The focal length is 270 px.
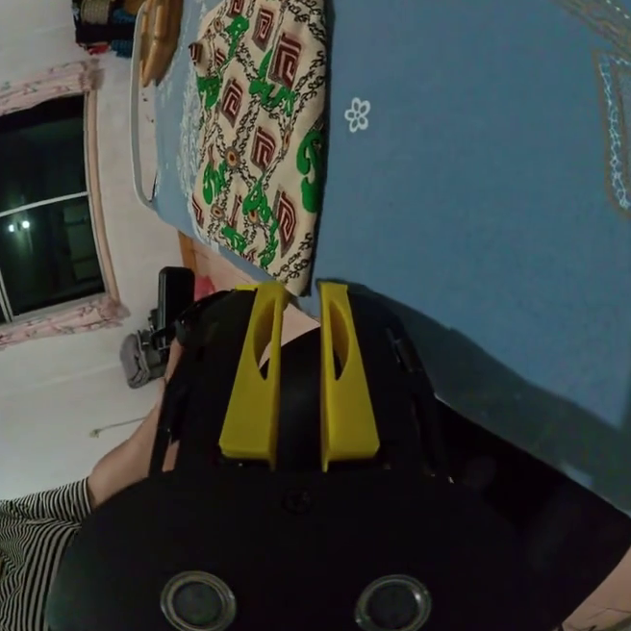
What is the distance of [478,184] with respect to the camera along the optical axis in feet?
0.45

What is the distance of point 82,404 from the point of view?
2.84 metres

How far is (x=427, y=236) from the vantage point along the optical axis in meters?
0.18

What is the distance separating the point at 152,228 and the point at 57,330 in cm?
212.0

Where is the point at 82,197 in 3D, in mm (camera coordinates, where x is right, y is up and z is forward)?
(-3375, 1644, 2756)

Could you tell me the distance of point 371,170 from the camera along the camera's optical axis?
0.20 metres

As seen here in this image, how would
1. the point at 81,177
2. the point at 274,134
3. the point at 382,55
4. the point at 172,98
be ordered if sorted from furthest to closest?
1. the point at 81,177
2. the point at 172,98
3. the point at 274,134
4. the point at 382,55

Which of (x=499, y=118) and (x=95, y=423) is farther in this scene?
(x=95, y=423)

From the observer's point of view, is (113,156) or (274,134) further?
(113,156)

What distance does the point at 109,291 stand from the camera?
3.42 m

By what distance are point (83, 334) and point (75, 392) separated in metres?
0.90

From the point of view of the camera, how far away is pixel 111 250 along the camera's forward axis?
315.3 cm

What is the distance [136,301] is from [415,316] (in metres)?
4.47

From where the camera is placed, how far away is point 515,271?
0.13m

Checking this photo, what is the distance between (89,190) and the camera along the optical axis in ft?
8.97

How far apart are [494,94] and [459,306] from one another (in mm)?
138

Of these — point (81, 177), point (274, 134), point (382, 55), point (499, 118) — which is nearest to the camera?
point (499, 118)

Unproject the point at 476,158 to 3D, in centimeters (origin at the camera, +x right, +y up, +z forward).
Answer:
(10.0, 9.3, 13.1)

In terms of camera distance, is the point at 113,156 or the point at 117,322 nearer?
the point at 113,156

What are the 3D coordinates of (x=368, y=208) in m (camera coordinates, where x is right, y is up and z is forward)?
(0.046, 0.089, 0.214)

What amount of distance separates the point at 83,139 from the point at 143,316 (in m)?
2.90

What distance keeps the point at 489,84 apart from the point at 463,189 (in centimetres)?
7.1

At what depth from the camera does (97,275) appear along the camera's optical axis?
3345 millimetres
